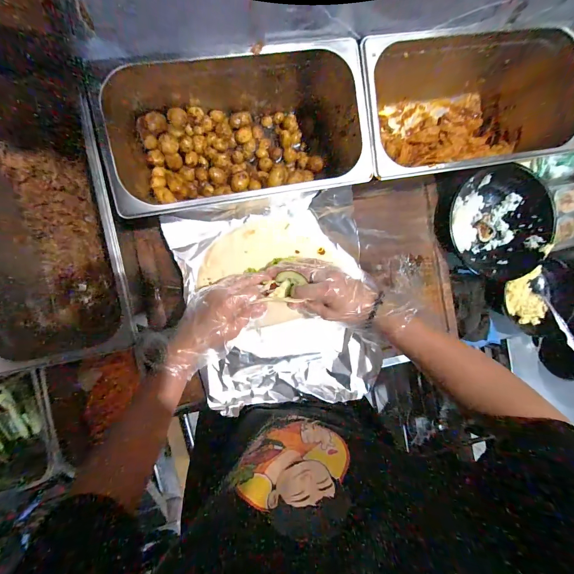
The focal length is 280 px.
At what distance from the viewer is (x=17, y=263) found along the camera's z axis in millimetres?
361

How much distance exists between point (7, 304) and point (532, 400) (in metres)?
0.629

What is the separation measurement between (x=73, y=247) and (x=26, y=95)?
19.4 centimetres

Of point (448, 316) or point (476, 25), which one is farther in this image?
point (448, 316)

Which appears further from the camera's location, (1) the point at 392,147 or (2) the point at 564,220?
(2) the point at 564,220

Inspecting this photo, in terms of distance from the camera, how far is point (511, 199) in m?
0.521

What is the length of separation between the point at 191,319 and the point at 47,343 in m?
0.214

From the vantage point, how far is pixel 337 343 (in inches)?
18.79

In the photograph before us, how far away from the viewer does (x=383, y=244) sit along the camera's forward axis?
49.1 centimetres

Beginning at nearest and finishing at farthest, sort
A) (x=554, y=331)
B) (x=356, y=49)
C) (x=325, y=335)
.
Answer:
(x=356, y=49) → (x=325, y=335) → (x=554, y=331)

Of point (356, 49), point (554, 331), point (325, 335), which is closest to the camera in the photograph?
point (356, 49)

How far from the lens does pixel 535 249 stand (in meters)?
0.506

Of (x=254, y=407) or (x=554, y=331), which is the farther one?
(x=554, y=331)

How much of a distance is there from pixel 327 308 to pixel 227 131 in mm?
315

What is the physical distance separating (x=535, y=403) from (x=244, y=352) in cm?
36.3

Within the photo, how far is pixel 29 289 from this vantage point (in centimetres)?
37.3

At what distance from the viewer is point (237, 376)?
454 mm

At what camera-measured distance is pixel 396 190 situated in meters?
0.488

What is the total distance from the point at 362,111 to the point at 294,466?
40.9 cm

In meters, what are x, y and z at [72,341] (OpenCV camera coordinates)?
(-0.323, 0.083, 0.421)

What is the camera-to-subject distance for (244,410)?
41.6 centimetres

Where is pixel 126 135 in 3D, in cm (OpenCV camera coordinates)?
(-20.9, -19.6, 36.0)

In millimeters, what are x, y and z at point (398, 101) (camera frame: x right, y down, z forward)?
(198, -330, 503)
